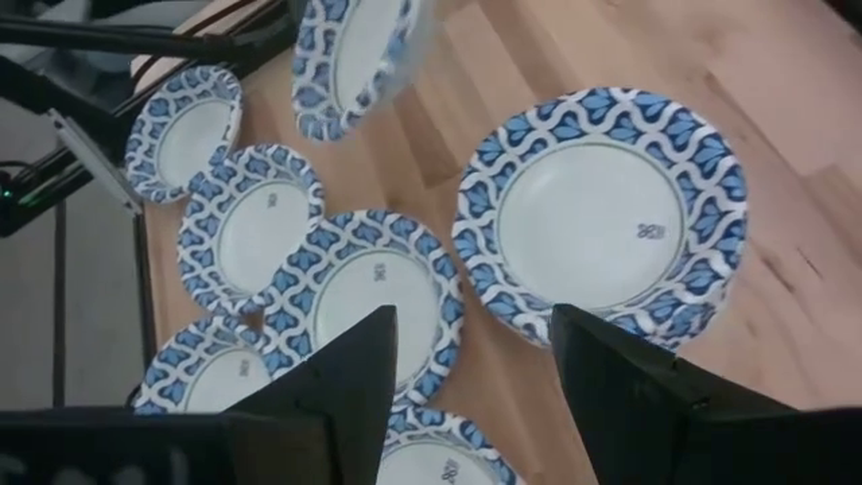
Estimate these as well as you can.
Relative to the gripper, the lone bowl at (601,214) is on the right.
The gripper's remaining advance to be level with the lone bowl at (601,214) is 21.3 cm.
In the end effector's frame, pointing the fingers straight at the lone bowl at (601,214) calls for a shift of 11.4 cm to the right and 3.7 cm down.
